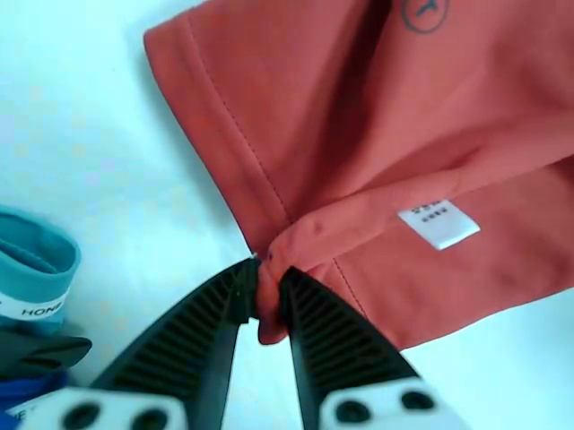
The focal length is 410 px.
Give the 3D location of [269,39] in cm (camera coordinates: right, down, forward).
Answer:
(-0.3, -5.6, 13.4)

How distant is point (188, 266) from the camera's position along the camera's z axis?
0.17 meters

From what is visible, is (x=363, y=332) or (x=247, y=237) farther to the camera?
(x=247, y=237)

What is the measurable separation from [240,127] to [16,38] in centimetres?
7.6

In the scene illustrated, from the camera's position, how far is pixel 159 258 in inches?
6.49

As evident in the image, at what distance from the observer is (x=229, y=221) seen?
0.16 m

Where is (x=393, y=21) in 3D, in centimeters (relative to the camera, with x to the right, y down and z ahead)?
(3.7, -6.1, 13.2)

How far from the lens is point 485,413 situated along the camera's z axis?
20.8 centimetres

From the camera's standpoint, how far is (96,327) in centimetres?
17.9

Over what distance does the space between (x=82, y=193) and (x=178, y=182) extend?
0.04 m

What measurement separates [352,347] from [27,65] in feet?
0.44

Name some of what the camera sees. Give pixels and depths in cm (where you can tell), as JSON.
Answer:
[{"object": "red shirt", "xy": [359, 107], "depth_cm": 14.4}, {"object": "white label", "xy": [437, 224]}]

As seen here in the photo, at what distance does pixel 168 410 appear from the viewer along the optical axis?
71mm

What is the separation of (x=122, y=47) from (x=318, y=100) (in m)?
0.07

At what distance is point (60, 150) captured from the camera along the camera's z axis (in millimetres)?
147

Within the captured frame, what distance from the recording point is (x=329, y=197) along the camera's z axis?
0.15 m

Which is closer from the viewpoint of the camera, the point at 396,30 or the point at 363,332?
the point at 363,332
